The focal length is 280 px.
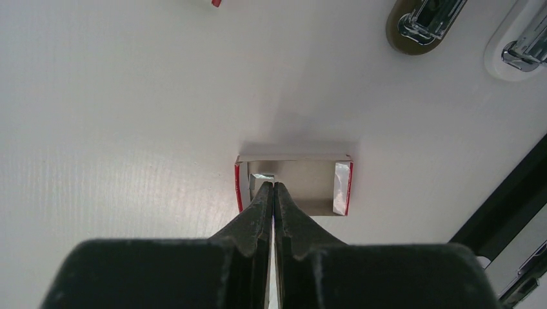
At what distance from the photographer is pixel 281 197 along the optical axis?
0.378 ft

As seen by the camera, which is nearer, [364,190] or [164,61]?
[164,61]

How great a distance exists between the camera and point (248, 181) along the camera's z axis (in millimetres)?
172

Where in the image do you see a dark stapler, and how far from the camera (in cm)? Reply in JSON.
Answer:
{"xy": [423, 22], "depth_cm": 12.5}

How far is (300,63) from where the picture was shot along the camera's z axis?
14.7 centimetres

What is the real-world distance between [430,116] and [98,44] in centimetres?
18.7

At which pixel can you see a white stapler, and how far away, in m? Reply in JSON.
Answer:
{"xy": [523, 44], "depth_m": 0.127}

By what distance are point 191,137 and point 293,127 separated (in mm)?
62

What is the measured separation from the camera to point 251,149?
0.553 ft

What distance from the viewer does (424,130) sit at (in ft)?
0.516

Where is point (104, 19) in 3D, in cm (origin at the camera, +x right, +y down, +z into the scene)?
(-9.0, -7.1, 14.4)

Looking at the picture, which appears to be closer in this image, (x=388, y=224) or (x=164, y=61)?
(x=164, y=61)

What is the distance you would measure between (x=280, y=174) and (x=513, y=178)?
0.452ft

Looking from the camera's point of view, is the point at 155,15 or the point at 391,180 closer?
the point at 155,15

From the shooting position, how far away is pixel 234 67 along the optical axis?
150 millimetres

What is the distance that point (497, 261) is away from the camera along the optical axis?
16.4cm

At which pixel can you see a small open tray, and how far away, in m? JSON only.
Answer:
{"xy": [309, 188], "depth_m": 0.174}

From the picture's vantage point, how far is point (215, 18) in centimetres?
14.1

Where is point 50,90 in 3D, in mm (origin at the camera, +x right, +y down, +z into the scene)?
(-133, -38, 161)

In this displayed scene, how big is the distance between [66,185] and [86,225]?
34 mm
